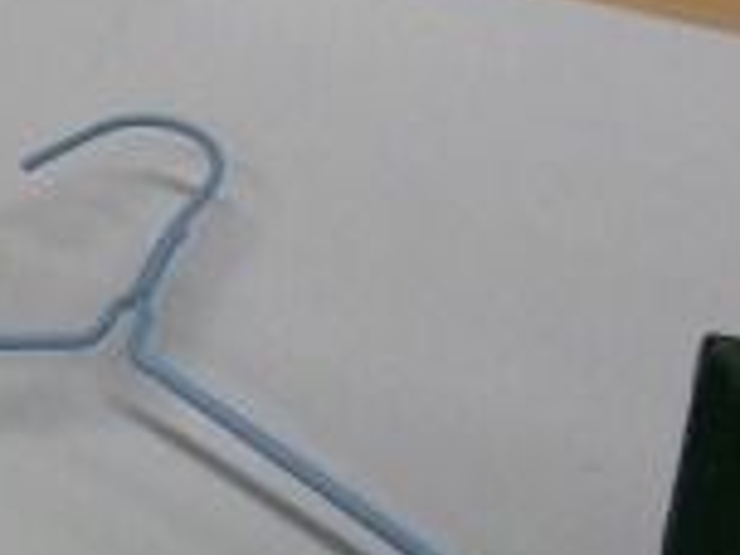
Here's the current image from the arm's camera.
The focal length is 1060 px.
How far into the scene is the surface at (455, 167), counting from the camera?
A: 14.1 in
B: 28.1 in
A
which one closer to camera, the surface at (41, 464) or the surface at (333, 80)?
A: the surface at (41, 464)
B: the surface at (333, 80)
A
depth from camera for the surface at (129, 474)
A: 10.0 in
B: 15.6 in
A
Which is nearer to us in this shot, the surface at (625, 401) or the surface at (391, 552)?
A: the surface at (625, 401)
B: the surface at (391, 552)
B
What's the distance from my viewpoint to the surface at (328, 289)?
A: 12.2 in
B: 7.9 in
A
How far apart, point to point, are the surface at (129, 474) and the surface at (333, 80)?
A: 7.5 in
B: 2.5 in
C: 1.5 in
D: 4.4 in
A
